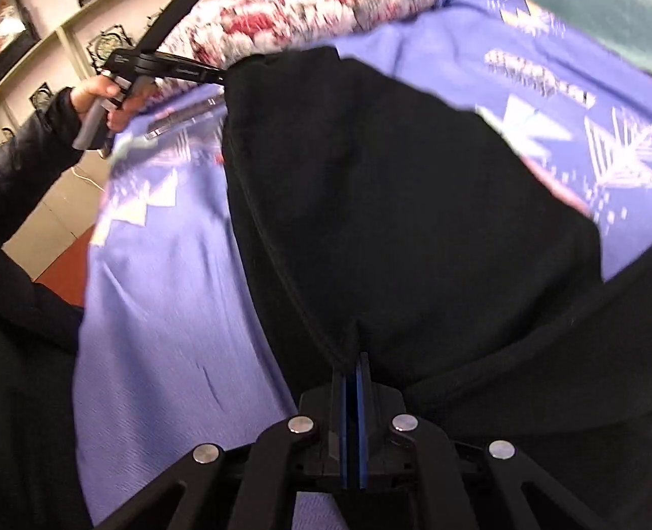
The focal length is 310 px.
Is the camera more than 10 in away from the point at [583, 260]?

Nope

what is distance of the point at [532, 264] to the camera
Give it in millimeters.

~152 mm

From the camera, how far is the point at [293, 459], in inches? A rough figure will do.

~3 in

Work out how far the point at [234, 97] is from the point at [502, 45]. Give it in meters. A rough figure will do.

~0.39 m

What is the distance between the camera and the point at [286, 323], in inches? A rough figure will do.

~7 in

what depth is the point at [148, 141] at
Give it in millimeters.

~387 mm

